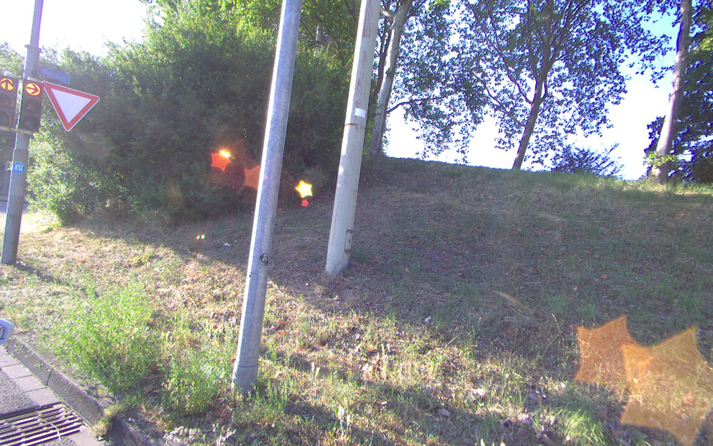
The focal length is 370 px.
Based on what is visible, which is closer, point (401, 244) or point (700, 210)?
point (401, 244)

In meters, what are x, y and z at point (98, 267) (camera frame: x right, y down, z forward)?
(-4.74, 0.60, 6.70)

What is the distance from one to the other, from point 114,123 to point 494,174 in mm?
10429

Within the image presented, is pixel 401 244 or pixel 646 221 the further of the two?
pixel 646 221

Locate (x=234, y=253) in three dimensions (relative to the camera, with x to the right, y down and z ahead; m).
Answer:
(-2.26, 0.36, 6.73)

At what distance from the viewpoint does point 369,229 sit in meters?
7.73

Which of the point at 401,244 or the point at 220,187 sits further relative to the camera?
the point at 220,187

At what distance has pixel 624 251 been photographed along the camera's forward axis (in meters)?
6.47

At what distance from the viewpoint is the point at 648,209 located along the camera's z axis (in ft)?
27.0

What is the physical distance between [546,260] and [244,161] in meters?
7.17

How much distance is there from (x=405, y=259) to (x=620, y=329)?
3098 millimetres

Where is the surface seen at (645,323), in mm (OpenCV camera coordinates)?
(3324, 999, 4230)

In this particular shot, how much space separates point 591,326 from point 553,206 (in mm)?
5327

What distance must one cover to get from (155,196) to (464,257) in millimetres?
6420

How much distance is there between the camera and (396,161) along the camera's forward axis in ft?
44.9

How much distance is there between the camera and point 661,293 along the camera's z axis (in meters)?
4.88

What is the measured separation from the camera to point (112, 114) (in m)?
8.68

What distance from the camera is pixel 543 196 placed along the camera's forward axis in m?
9.40

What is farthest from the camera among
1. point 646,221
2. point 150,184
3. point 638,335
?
point 150,184

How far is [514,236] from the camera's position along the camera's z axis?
23.9 ft

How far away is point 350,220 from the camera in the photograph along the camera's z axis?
563cm

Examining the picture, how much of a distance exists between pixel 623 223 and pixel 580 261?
2.41 m

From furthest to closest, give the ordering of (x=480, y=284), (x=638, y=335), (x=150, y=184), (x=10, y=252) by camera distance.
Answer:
(x=150, y=184) > (x=10, y=252) > (x=480, y=284) > (x=638, y=335)
